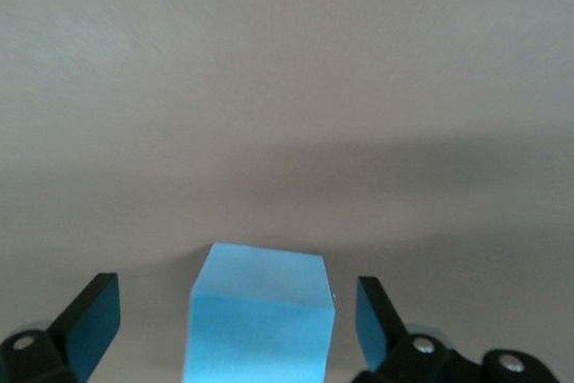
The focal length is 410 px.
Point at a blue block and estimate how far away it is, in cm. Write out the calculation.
Position in the image: (261, 315)
Opposite edges: (188, 314), (332, 328)
Span in the image = √((332 − 188)² + (328 − 314)²) = 145 px
Actual span ≈ 5.7 cm
Distance = focal length × actual span ÷ span in the image = 410 × 5.7 ÷ 145 = 16.1 cm
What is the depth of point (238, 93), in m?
0.210
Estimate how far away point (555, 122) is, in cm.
20.8
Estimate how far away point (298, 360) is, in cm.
15.9
